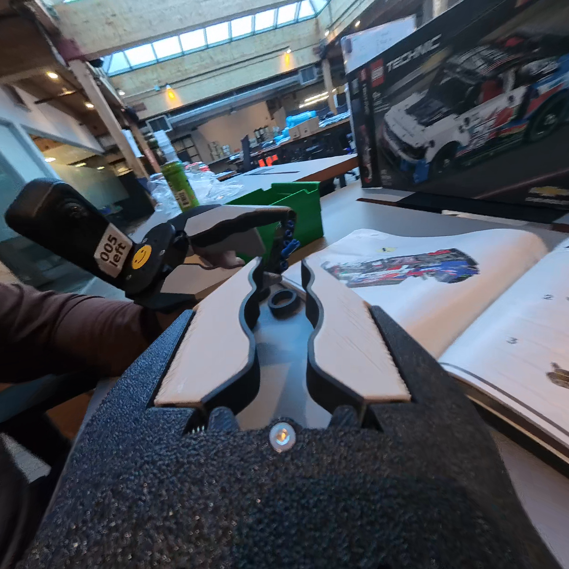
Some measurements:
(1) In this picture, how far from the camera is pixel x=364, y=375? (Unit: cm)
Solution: 6.9 cm
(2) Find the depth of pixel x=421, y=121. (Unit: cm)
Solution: 44.2 cm
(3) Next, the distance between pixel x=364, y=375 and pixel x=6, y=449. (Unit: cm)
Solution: 41.9 cm
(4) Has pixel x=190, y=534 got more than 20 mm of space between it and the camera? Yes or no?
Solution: yes
